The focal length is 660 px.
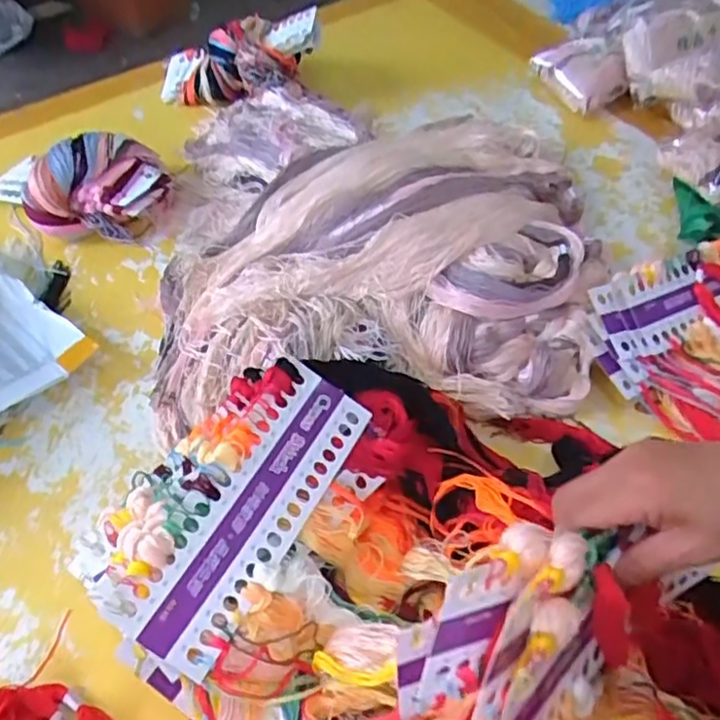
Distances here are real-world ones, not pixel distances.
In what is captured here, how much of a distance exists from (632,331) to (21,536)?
645mm

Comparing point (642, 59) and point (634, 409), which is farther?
point (642, 59)

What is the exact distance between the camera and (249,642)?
47.6 cm

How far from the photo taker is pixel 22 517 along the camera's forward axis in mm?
627

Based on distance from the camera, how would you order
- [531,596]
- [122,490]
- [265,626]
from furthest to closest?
[122,490], [265,626], [531,596]

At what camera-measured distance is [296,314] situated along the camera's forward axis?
0.690 meters

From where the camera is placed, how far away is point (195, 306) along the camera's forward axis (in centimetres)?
72.9

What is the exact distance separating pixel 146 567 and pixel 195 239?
497 millimetres

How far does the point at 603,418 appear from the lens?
71.2 centimetres

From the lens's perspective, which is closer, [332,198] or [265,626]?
[265,626]

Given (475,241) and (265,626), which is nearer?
(265,626)

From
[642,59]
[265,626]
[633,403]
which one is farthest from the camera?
[642,59]

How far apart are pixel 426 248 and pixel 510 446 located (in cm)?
22.9

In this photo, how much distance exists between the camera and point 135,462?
664 mm

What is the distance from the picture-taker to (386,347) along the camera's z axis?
2.228 ft

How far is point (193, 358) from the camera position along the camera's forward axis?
0.678m

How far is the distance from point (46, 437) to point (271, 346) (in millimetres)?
251

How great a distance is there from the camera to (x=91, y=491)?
0.642 meters

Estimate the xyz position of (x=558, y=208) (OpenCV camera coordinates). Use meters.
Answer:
(0.259, -0.197, 0.857)

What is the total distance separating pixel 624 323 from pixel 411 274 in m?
0.237

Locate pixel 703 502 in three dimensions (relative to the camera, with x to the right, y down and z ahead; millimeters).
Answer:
(180, 75, 345)

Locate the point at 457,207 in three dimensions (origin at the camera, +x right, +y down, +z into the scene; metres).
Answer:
(0.111, -0.172, 0.745)

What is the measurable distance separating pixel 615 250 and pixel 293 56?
0.530 meters
